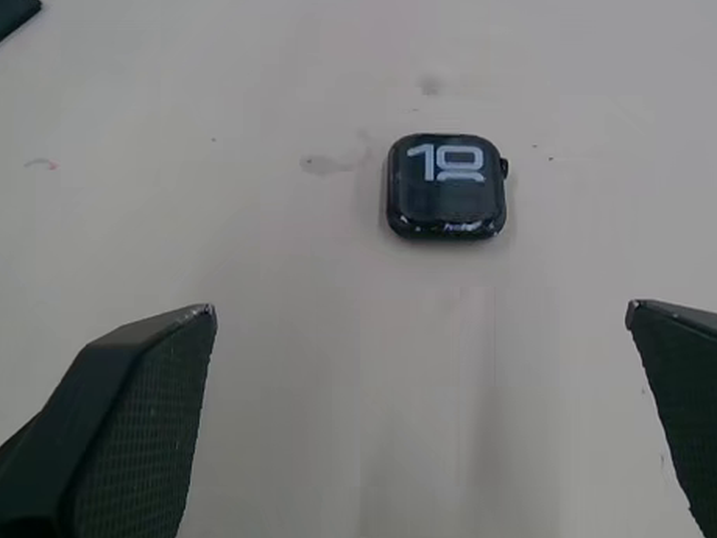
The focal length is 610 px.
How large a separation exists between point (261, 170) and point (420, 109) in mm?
60

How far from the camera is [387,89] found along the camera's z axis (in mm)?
221

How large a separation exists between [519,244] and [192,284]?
0.320 feet

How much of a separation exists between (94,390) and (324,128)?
0.516 ft

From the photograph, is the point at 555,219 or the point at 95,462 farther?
the point at 555,219

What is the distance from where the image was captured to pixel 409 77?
0.734ft

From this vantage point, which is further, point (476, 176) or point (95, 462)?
point (476, 176)

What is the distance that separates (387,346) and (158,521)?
98mm

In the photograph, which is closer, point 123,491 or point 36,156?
point 123,491

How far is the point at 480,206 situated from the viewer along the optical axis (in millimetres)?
177

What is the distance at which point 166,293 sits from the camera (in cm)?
17.6

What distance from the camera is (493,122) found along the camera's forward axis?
0.212m

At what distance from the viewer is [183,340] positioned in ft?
0.289

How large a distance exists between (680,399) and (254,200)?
14.0 centimetres

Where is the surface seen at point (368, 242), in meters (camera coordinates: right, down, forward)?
(0.003, -0.008, 0.187)

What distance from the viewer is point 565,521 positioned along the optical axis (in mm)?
142

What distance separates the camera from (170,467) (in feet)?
0.266

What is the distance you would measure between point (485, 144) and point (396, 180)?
30 mm

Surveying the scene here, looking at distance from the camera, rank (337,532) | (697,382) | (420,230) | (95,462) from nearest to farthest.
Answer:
(95,462)
(697,382)
(337,532)
(420,230)

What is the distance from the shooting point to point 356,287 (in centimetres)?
17.9

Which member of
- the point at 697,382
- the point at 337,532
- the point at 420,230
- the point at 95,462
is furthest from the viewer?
the point at 420,230

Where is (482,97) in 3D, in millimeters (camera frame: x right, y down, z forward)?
(44, -61, 218)

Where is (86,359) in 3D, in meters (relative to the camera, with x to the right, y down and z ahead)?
(-0.032, 0.011, 0.073)
